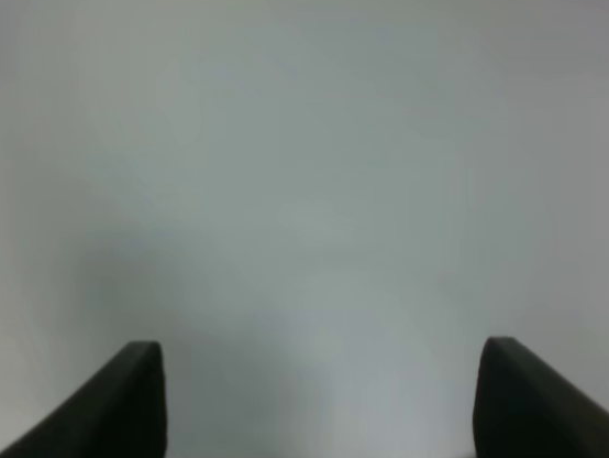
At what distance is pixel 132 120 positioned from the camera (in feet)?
1.03

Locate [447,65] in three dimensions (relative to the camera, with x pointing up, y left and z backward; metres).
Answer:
(0.074, -0.065, -0.305)

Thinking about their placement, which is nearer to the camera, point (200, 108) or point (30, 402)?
point (200, 108)

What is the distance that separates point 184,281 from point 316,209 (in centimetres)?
7.8

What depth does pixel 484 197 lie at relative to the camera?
12.86 inches

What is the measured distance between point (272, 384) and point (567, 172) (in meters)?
0.19

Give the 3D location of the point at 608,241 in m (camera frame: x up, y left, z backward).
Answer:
(-0.006, -0.149, -0.334)

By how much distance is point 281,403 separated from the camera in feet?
1.21

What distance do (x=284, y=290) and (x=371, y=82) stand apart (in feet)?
0.37

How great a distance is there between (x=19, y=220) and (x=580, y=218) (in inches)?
10.86

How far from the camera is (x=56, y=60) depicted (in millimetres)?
305

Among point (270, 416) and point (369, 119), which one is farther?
point (270, 416)

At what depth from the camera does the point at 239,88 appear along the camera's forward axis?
0.31 metres

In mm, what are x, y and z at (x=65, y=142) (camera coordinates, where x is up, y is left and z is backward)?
(41, 114, -319)

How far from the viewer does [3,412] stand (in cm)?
37.0

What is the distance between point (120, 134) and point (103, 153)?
0.50 inches

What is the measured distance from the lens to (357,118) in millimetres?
314

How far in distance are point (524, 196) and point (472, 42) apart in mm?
79

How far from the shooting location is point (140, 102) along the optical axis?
312 mm

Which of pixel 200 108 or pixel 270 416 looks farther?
pixel 270 416

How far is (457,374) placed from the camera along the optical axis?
1.185 ft
